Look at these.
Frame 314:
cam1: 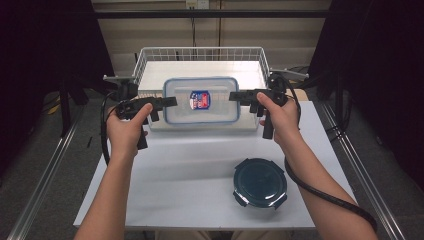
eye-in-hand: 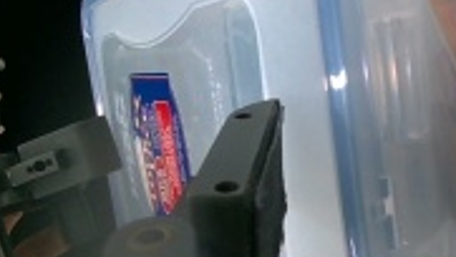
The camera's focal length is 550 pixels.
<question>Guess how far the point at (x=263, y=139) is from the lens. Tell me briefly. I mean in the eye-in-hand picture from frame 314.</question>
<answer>Approximately 8.7 centimetres.</answer>
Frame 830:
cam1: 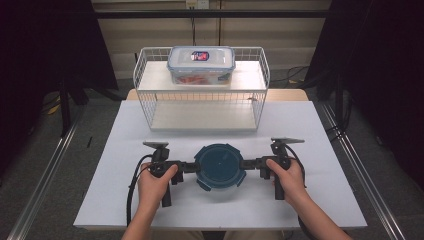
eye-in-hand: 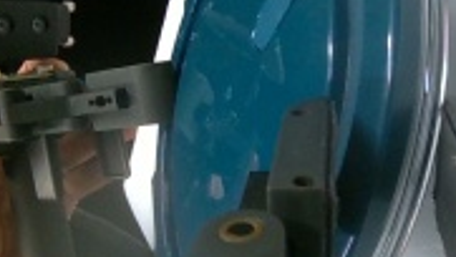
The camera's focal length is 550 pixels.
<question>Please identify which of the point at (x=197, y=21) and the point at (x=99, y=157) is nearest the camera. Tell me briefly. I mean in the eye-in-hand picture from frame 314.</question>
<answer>Going with the point at (x=197, y=21).</answer>
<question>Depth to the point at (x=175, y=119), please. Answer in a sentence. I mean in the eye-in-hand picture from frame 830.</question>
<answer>It's roughly 22.2 centimetres from the lens.</answer>
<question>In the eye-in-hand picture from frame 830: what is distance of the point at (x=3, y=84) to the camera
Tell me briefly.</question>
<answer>Depth: 24.8 centimetres.</answer>
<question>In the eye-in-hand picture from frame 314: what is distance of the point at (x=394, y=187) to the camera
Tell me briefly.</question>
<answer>8.6 centimetres, roughly.</answer>
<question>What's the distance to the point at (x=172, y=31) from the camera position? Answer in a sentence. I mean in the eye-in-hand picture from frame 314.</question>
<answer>It's roughly 19.8 centimetres from the lens.</answer>
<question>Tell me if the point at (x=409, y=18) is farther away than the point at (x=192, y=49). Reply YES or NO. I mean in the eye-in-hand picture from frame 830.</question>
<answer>NO</answer>
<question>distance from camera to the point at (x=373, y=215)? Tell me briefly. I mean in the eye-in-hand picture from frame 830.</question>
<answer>About 9.0 centimetres from the camera.</answer>
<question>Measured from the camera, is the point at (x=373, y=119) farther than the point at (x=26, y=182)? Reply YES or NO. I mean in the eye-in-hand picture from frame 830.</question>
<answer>NO</answer>
